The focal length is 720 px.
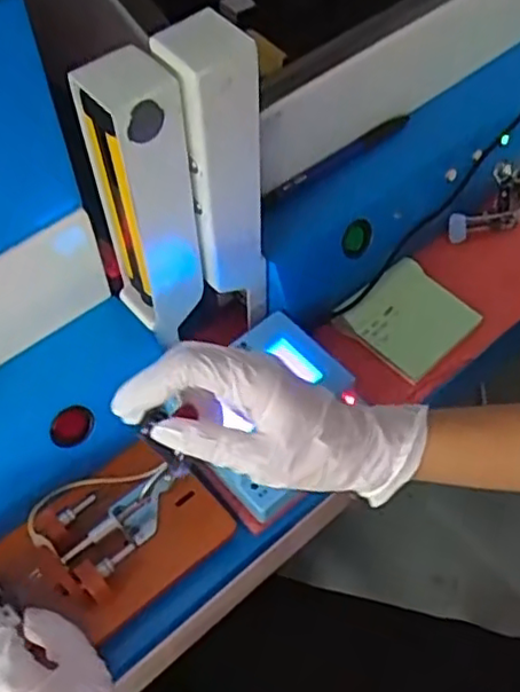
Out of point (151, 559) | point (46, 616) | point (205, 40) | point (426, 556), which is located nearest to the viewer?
point (205, 40)

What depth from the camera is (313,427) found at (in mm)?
367

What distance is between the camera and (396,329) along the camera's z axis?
0.517 meters

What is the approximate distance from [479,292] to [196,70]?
29.3 cm

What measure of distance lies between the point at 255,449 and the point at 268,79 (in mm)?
246

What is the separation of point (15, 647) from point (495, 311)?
1.275 ft

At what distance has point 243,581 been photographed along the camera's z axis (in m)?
0.474

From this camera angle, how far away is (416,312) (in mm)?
523

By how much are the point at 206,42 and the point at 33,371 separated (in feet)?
0.685

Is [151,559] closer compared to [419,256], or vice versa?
[151,559]

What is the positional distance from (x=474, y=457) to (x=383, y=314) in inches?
6.25

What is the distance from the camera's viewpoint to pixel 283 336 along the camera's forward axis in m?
0.472

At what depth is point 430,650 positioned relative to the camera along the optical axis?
0.557m

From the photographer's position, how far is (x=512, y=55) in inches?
23.60

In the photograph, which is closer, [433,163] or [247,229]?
[247,229]

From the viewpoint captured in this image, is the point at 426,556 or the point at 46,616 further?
the point at 426,556

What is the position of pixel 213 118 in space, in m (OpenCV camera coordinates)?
(-0.022, -0.108, 0.352)

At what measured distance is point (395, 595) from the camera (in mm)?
1051

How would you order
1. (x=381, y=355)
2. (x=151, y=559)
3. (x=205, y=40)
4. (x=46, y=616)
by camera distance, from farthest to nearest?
(x=381, y=355) > (x=151, y=559) > (x=46, y=616) > (x=205, y=40)

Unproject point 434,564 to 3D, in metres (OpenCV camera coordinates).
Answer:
(0.254, 0.317, 1.029)

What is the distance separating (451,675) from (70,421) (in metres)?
0.359

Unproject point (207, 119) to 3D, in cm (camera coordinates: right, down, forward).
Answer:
(-2.5, -10.6, 34.9)

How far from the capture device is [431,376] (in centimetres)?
50.4
